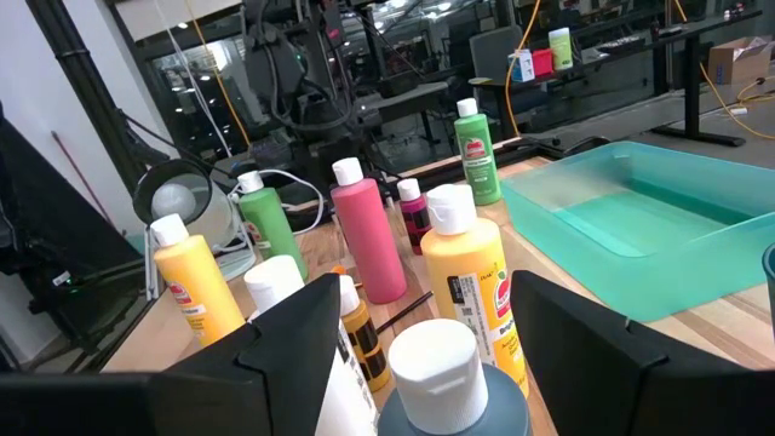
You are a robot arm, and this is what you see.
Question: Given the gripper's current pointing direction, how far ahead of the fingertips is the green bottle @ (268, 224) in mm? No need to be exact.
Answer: ~377 millimeters

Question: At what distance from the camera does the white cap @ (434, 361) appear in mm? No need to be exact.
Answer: ~125 millimeters

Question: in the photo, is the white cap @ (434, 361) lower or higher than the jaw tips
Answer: lower

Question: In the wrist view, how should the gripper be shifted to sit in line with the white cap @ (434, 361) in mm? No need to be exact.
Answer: right by 2 millimeters and down by 31 millimeters

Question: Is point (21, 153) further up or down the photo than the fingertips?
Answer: up

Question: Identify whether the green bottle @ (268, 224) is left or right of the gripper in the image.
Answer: left

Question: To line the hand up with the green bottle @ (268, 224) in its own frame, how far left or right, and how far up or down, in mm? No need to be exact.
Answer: left by 177 millimeters and down by 131 millimeters

